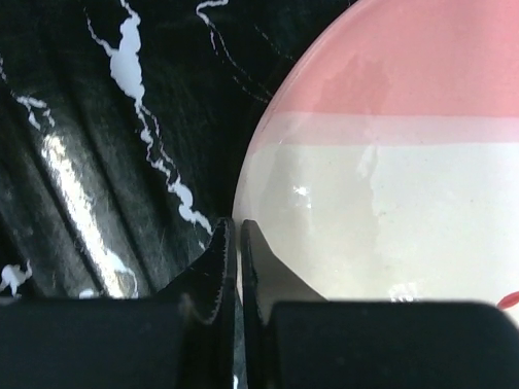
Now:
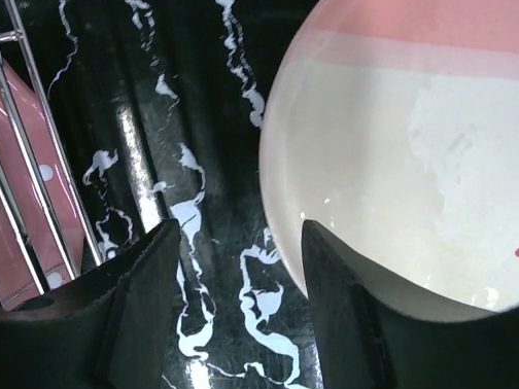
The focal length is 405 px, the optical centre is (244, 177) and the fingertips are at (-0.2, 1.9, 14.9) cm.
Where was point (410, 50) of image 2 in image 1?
[351, 126]
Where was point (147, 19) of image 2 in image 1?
[47, 118]
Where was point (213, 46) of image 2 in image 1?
[129, 141]
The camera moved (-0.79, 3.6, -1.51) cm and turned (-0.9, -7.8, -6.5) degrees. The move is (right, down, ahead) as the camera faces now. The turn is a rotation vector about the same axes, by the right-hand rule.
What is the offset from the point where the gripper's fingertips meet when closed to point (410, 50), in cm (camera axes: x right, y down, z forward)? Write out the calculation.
Match in image 1: (351, 126)
Lens distortion: small
Corrected for the turn = (351, 126) rotated by (0.9, 7.8, 6.5) degrees = (419, 133)
Disparity in y = 133 - 50 = 83 px
Pixels from centre = 133 - 177 = -44 px
Depth = (focal length * move down - pixels from centre * move ahead) / disparity = (405 * 3.6 - (-44) * (-1.51)) / 83 = (1458 - 66.44) / 83 = 1391.56 / 83 = 16.8 cm
Right of the camera = (x - centre x) * depth / focal length = (410 - 244) * 16.8 / 405 = 6.9 cm
Down from the camera = (y - centre y) * depth / focal length = (50 - 177) * 16.8 / 405 = -5.3 cm
From the fingertips = (right, down, depth) - fingertips = (6.9, -5.3, 16.8) - (-0.2, 1.9, 14.9) = (7.1, -7.2, 1.9) cm
Is that point where the fingertips would close? no
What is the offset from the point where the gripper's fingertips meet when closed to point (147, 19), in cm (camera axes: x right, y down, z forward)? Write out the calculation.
Match in image 1: (47, 118)
Lens distortion: small
Corrected for the turn = (47, 118) rotated by (0.9, 7.8, 6.5) degrees = (118, 97)
Disparity in y = 97 - 19 = 78 px
Pixels from centre = 97 - 177 = -80 px
Depth = (focal length * move down - pixels from centre * move ahead) / disparity = (405 * 3.6 - (-80) * (-1.51)) / 78 = (1458 - 120.8) / 78 = 1337.2 / 78 = 17.1 cm
Right of the camera = (x - centre x) * depth / focal length = (147 - 244) * 17.1 / 405 = -4.1 cm
Down from the camera = (y - centre y) * depth / focal length = (19 - 177) * 17.1 / 405 = -6.7 cm
From the fingertips = (right, down, depth) - fingertips = (-4.1, -6.7, 17.1) - (-0.2, 1.9, 14.9) = (-3.9, -8.6, 2.2) cm
Is that point where the fingertips would close? no
